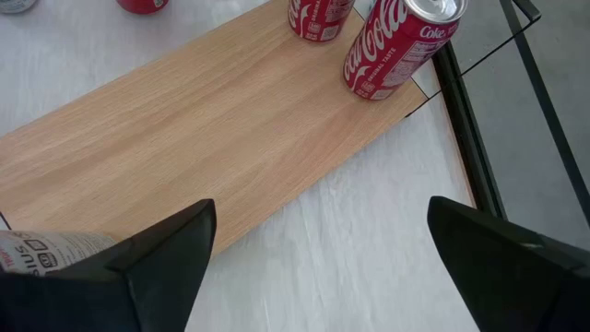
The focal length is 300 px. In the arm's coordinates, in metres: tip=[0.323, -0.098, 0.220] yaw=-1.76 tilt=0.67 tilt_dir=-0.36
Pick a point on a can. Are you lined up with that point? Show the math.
Can: pixel (316, 17)
Spot straight below the gripper: (273, 244)
Offset right in the image ≈ 0.030 m
Offset up in the image ≈ 0.215 m
Image right, in the arm's axes = (cos(yaw), sin(yaw)) = (cos(-1.76), sin(-1.76)) = (-0.188, -0.982)
Image up, in the arm's axes = (-sin(yaw), cos(yaw)) = (0.982, -0.188)
Move = offset right × image right + offset up × image up = 0.030 × (-0.188, -0.982) + 0.215 × (0.982, -0.188) = (0.205, -0.070) m
New position = tip + move = (0.323, -0.098) + (0.205, -0.070) = (0.528, -0.168) m
Distance to move = √(0.205² + (-0.070)²) = 0.217 m
Lined up (within 0.02 m)? 0.217 ≥ 0.02, so no
